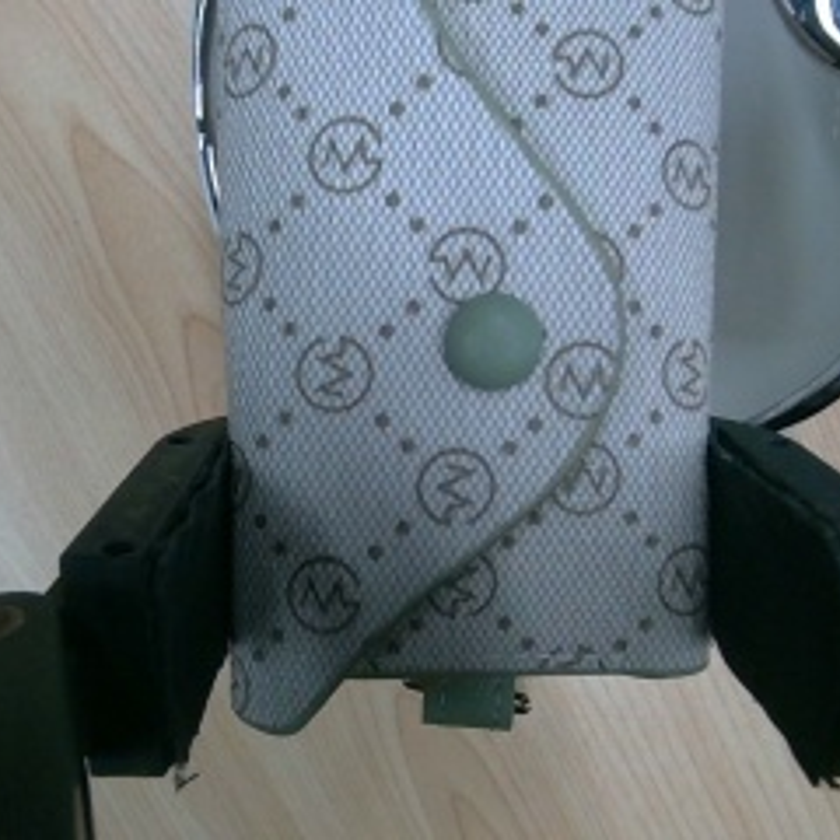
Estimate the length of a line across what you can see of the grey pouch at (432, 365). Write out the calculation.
Physical size ≈ 5.4 cm
Edge pixels: (229, 365), (705, 365)
Apparent size = 705 − 229 = 476 px
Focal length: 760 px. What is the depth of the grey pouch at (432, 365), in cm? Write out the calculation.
Distance = focal length × physical size ÷ apparent size = 760 × 5.4 ÷ 476 = 8.6 cm
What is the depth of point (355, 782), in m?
0.23
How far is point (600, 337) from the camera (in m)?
0.08
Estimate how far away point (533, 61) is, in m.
0.08
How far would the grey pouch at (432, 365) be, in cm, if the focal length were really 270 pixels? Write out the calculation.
Distance = focal length × physical size ÷ apparent size = 270 × 5.4 ÷ 476 = 3.1 cm
